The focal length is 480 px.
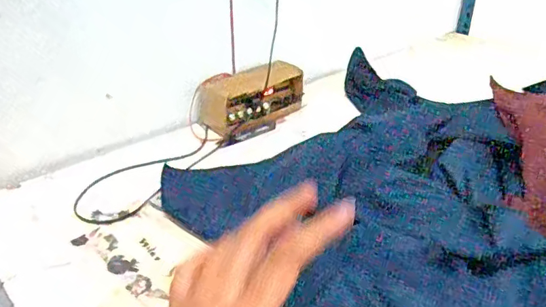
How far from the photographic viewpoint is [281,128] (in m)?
0.821

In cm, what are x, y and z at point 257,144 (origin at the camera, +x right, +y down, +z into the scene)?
(-2.5, -1.5, 79.2)

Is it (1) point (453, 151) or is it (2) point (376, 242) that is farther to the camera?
(1) point (453, 151)

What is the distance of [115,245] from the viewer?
577 mm

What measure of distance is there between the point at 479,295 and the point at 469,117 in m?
0.257

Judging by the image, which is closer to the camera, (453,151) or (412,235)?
(412,235)

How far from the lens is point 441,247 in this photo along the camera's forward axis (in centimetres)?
45.5

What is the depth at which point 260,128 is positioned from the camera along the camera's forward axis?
814mm

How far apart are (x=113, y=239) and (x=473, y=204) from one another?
16.32 inches

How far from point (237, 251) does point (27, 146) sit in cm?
49.3

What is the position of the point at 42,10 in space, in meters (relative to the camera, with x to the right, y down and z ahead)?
(-0.256, -0.158, 0.535)

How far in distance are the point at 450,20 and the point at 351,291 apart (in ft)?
3.488

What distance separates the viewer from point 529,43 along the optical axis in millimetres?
1206

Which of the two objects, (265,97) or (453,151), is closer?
(453,151)

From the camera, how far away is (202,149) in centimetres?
76.9

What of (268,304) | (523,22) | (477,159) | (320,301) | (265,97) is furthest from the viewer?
(523,22)

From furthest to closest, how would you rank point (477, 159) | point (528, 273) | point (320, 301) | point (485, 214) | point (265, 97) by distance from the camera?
point (265, 97), point (477, 159), point (485, 214), point (528, 273), point (320, 301)

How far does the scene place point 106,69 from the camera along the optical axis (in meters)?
0.691

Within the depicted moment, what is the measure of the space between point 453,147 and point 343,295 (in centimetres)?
27.8

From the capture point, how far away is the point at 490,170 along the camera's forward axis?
54.2cm

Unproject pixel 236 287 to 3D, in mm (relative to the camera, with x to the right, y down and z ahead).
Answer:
(-19, 68, 246)

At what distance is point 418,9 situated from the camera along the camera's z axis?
125.2 centimetres

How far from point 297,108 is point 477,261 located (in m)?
0.485
